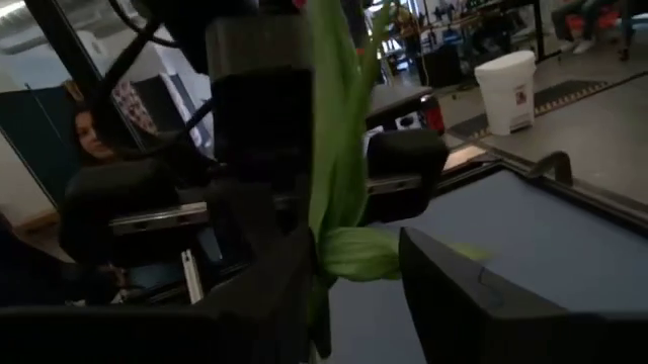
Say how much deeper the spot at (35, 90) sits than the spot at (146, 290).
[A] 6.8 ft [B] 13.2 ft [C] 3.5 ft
[A]
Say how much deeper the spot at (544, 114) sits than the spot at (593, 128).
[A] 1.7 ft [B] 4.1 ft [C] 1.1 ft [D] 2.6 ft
[A]
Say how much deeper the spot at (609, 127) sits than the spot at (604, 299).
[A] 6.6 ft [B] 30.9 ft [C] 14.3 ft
[A]
